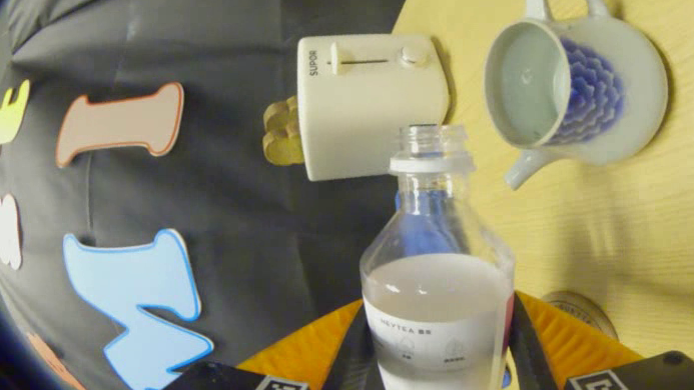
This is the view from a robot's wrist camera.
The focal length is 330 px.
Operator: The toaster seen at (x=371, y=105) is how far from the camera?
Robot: Roughly 31.5 centimetres.
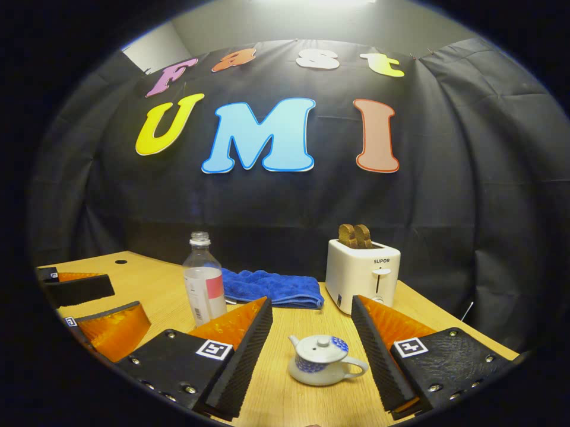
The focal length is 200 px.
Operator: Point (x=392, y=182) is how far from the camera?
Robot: Roughly 51.4 centimetres.
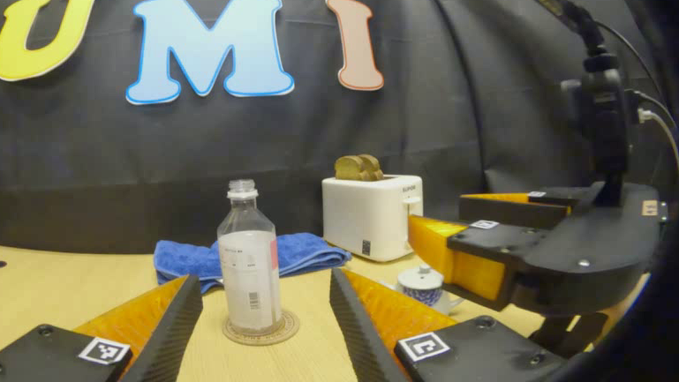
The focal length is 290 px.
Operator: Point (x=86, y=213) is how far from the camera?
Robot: Roughly 43.7 centimetres.
